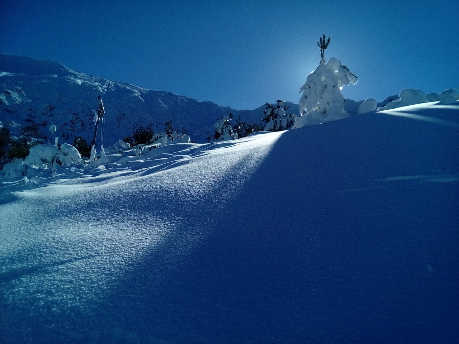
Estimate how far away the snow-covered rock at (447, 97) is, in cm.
369.3
